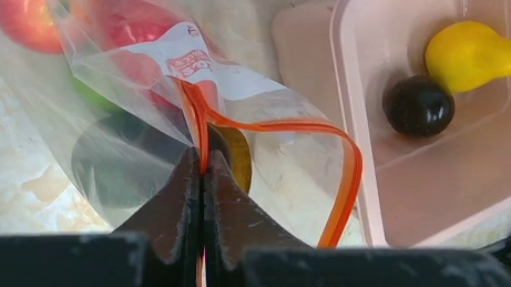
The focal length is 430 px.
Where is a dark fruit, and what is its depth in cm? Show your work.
Pixel: (419, 108)
Endpoints: (394, 84), (441, 131)
Apparent size = √((441 - 394)² + (131 - 84)²) = 66 px
True size ≈ 6.5 cm
Distance = focal length · true size / apparent size = 430 · 6.5 / 66 = 42.3 cm
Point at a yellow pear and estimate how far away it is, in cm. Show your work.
Pixel: (468, 54)
Endpoints: (477, 23), (492, 80)
Apparent size = √((492 - 477)² + (80 - 23)²) = 59 px
True size ≈ 6.0 cm
Distance = focal length · true size / apparent size = 430 · 6.0 / 59 = 43.7 cm
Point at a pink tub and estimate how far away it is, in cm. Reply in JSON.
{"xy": [347, 43], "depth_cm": 27.2}
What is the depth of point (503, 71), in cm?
41.8
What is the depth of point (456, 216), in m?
0.349
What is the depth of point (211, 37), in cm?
39.4
